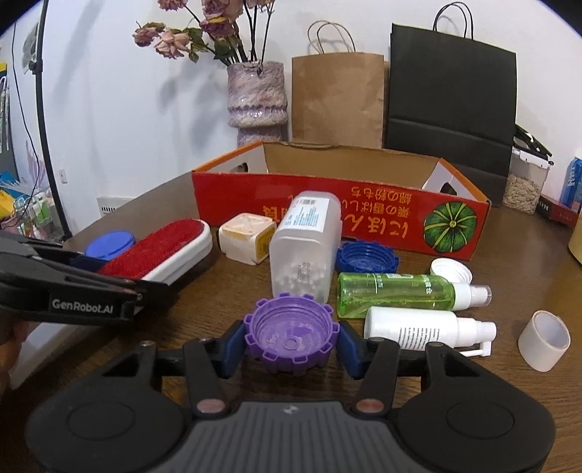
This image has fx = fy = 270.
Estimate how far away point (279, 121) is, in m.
0.52
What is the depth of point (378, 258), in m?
0.23
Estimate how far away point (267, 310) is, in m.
0.15
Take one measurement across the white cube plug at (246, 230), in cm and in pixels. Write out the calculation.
Physical size: about 5.0 cm
Edge pixels: (239, 262), (251, 213)
Size in pixels = sqrt((251 - 239)^2 + (262 - 213)^2) = 50 px
